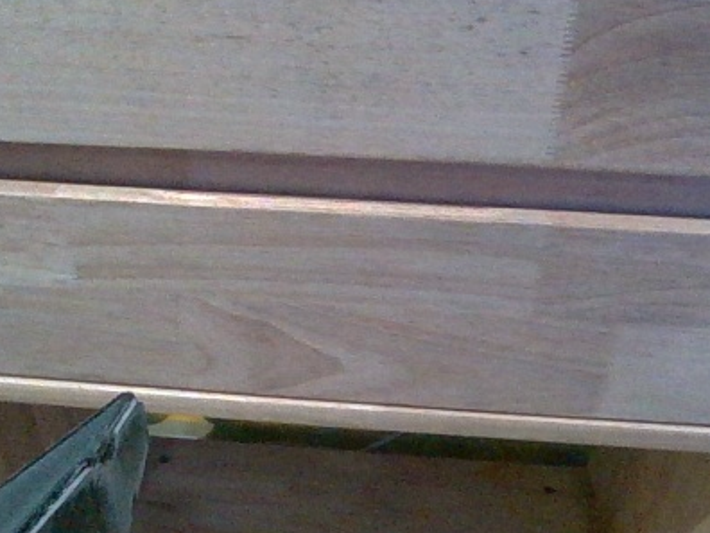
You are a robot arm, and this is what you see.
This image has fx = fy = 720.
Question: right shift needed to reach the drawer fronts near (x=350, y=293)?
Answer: nope

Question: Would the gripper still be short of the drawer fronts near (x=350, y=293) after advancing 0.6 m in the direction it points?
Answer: nope

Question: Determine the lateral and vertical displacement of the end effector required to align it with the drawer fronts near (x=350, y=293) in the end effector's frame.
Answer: 0.016 m to the left / 0.134 m down

